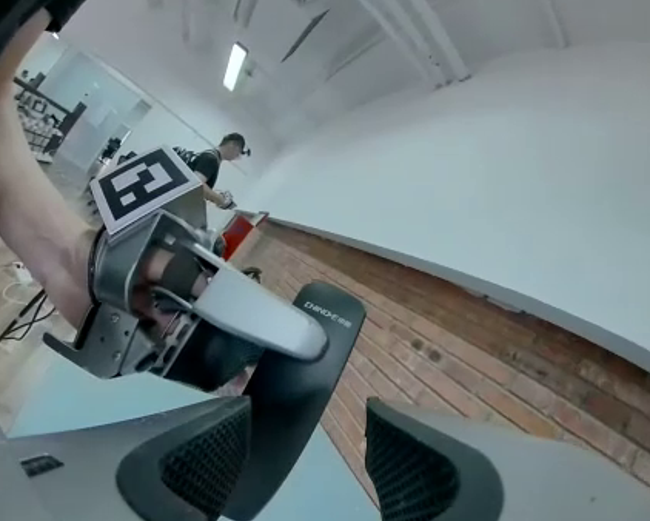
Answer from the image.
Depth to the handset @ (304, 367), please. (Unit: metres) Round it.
0.12 metres

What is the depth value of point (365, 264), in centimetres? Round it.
108 centimetres

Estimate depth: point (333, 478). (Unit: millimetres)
476 millimetres

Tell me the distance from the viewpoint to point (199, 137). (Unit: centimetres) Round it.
380 centimetres

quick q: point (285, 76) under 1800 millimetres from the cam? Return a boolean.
False

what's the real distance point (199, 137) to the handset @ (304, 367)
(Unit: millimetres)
4950 millimetres

